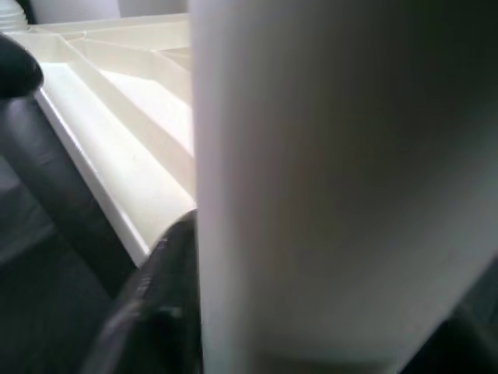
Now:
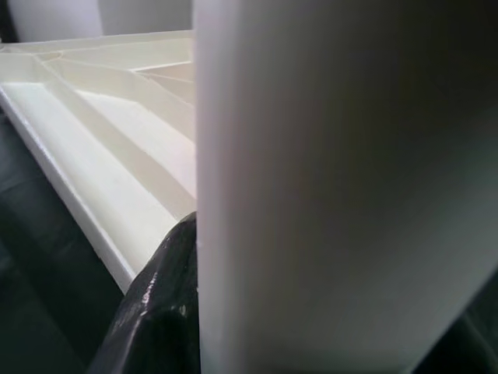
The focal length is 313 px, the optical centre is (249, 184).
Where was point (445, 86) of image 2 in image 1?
out of view
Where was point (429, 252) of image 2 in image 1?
out of view
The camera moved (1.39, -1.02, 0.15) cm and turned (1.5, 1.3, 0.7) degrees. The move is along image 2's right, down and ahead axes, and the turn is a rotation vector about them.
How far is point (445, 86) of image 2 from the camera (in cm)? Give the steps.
Match in image 1: out of view, so can't triangulate
Estimated depth ≈ 4.1 cm
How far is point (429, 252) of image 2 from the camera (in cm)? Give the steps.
Match in image 1: out of view, so can't triangulate
Estimated depth ≈ 5.5 cm
